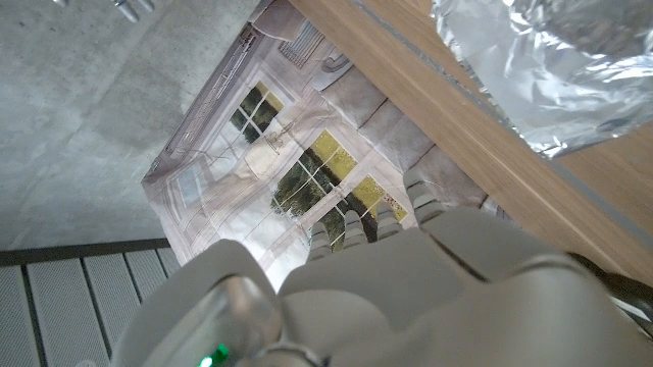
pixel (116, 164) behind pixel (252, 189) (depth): 31.5 centimetres
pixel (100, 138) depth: 95.3 centimetres
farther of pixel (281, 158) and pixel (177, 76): Pixel (177, 76)
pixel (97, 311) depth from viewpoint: 114.9 centimetres
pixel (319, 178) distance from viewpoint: 68.7 centimetres
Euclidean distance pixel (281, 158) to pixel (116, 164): 89.8 centimetres
